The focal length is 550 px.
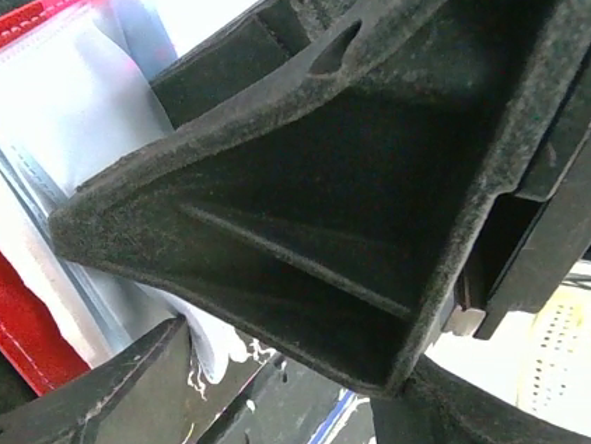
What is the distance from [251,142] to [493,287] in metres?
0.053

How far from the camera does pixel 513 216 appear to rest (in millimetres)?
99

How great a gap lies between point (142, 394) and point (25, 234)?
2.00 inches

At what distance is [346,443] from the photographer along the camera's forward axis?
311 millimetres

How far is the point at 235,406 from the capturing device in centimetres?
22.7

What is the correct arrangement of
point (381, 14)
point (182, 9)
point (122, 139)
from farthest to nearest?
point (182, 9) → point (122, 139) → point (381, 14)

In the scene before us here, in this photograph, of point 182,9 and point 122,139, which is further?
point 182,9

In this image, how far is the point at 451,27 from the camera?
0.232ft

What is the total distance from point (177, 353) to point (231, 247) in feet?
0.127

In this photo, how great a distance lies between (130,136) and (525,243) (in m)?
0.102

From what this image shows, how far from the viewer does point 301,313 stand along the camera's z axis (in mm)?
109

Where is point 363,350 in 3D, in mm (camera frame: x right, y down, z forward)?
(13, 25, 105)

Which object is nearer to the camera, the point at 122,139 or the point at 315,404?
the point at 122,139

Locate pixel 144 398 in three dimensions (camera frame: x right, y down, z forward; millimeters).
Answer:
(-28, 33, 100)

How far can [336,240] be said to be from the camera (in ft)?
0.324

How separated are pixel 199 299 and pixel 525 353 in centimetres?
69.1

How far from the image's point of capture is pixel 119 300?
0.472ft

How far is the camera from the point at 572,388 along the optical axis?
2.284ft

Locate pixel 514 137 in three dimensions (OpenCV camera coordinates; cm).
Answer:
(2.7, -1.0, 6.9)

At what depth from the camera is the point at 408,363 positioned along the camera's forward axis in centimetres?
9.7

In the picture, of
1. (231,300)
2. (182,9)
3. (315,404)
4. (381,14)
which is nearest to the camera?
(381,14)

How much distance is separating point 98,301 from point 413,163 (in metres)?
0.091

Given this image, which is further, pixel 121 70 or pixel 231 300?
pixel 121 70
